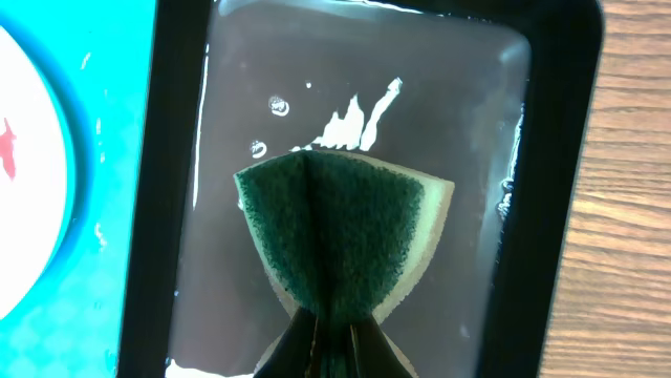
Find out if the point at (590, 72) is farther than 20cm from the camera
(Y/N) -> N
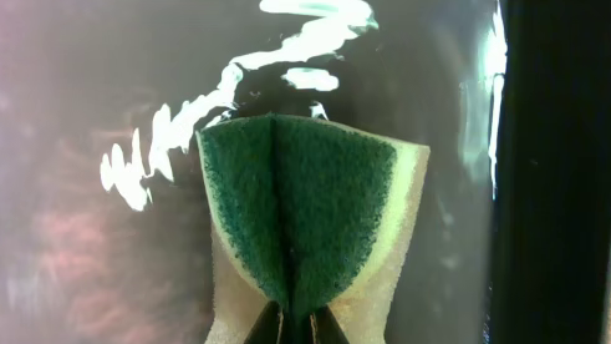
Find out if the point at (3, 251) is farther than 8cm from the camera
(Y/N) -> Y
